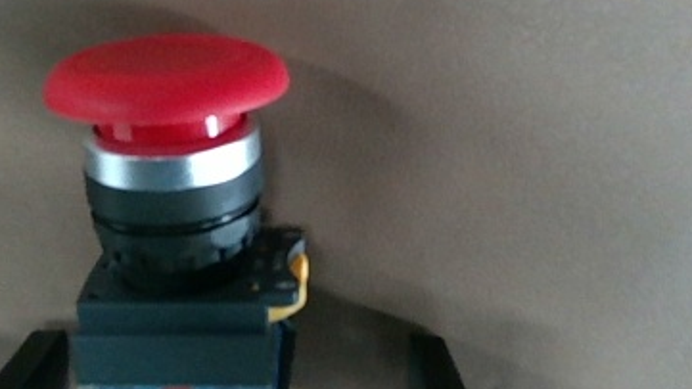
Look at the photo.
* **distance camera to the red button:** 0.11 metres
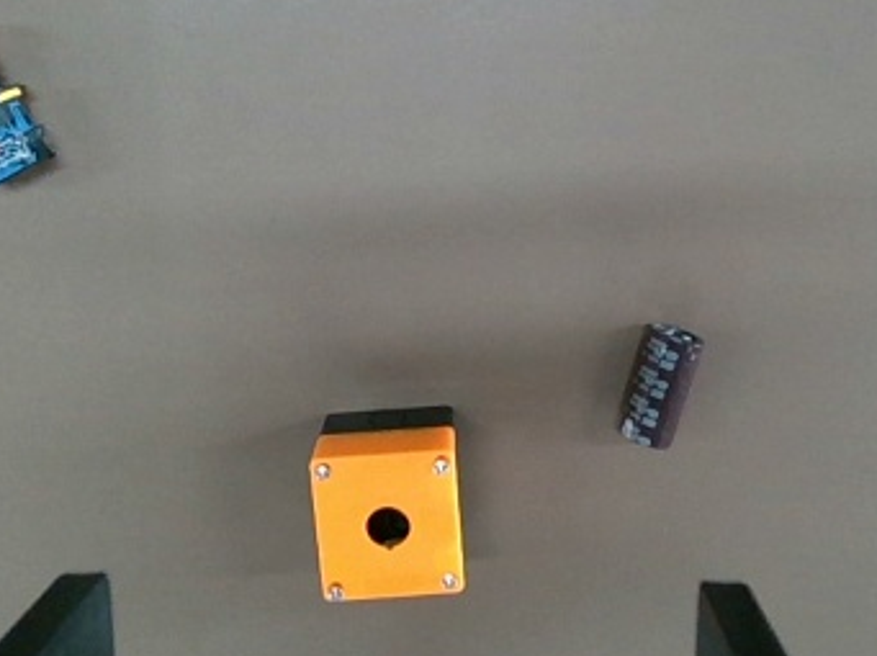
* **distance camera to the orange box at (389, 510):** 0.51 metres
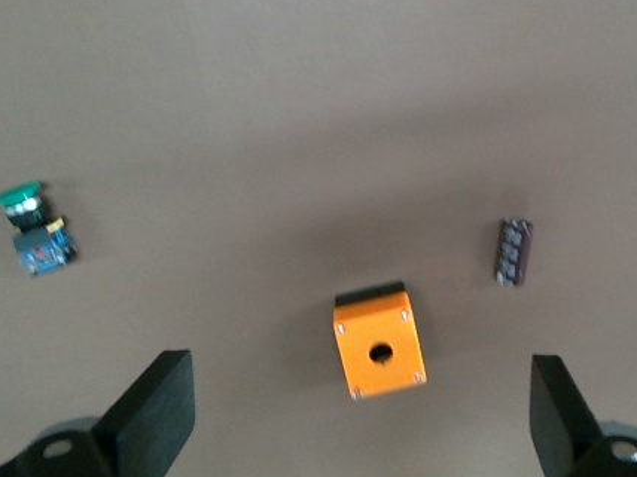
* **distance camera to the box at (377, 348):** 0.54 metres
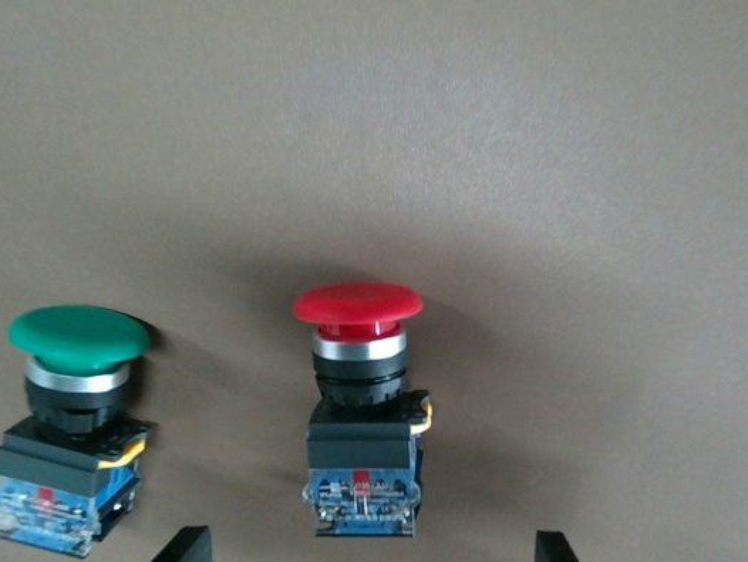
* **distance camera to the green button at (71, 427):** 0.17 metres
